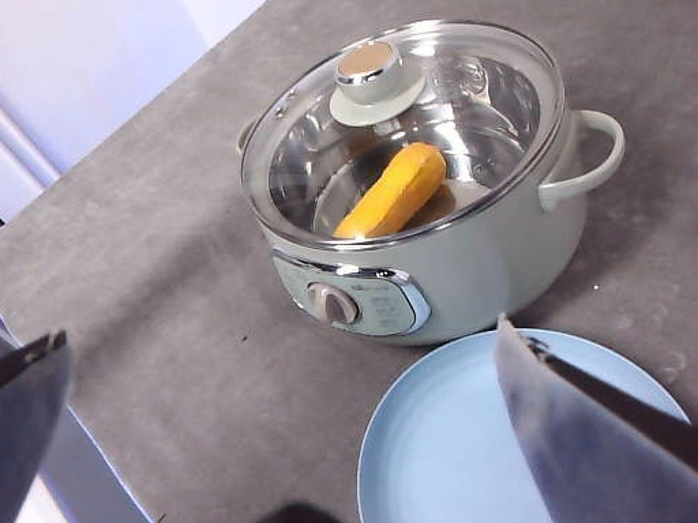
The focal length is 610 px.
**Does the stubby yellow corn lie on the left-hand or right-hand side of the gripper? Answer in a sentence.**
To line up with the stubby yellow corn, the gripper must shift right.

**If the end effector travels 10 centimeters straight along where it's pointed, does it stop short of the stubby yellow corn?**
yes

